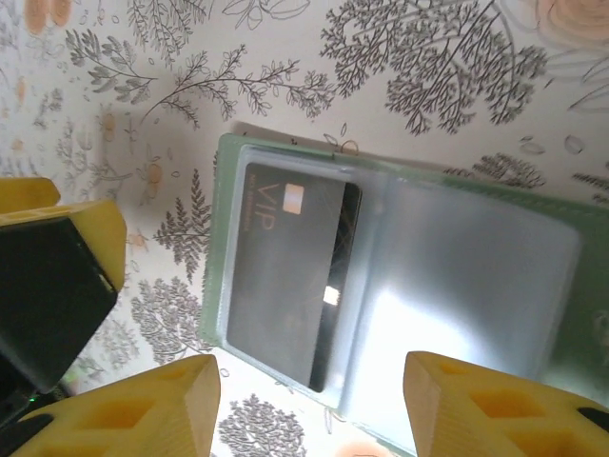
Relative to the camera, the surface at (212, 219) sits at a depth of 0.19 metres.
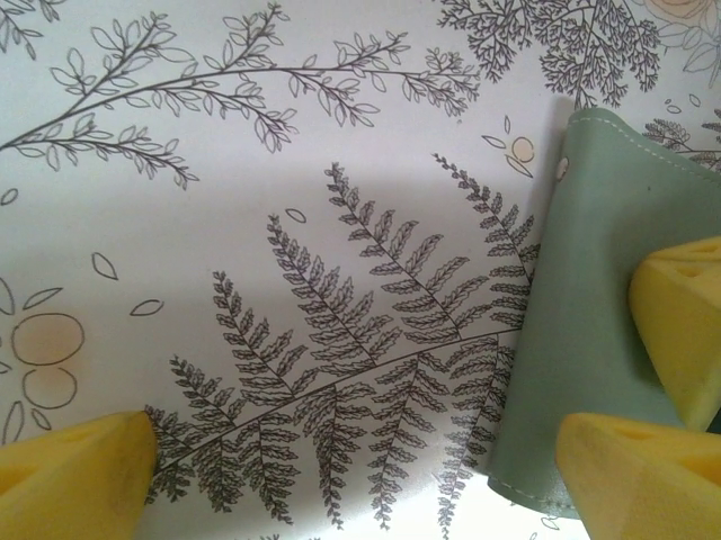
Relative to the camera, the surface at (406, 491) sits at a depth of 0.11 metres.
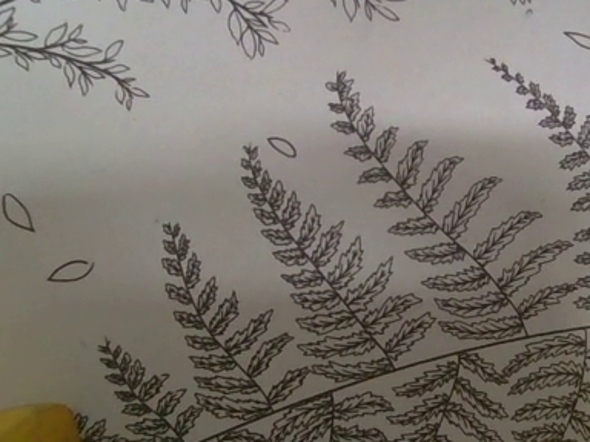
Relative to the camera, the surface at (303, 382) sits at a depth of 0.10 metres.
